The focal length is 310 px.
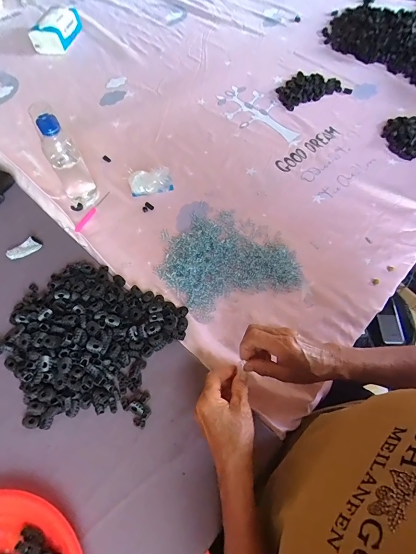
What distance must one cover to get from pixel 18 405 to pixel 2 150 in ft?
1.898

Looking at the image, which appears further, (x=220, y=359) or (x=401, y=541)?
(x=220, y=359)

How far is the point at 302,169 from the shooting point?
2.225 ft

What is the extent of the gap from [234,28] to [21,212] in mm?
818

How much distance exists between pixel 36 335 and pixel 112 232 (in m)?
0.228

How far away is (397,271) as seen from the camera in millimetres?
552

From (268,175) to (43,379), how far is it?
567 millimetres

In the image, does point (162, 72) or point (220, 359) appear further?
point (162, 72)

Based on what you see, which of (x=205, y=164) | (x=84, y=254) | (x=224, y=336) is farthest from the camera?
(x=205, y=164)

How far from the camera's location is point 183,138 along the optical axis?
733 millimetres

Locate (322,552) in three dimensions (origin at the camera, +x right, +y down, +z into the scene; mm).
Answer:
(84, 201, 227)

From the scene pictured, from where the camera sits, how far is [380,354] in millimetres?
414

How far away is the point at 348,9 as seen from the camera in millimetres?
909

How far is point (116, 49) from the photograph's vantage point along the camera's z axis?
37.00 inches

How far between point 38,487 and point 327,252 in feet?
1.833

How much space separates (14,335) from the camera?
0.474 meters

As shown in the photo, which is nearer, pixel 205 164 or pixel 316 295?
pixel 316 295

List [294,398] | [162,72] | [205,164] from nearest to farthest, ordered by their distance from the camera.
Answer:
1. [294,398]
2. [205,164]
3. [162,72]

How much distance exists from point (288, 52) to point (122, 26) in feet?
1.850

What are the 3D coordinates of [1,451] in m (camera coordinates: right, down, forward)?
(-0.271, 0.229, 0.408)

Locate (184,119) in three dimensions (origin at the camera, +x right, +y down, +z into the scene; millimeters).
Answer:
(-58, -389, 765)

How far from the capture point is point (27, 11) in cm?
110.7

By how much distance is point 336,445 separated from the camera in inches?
12.34
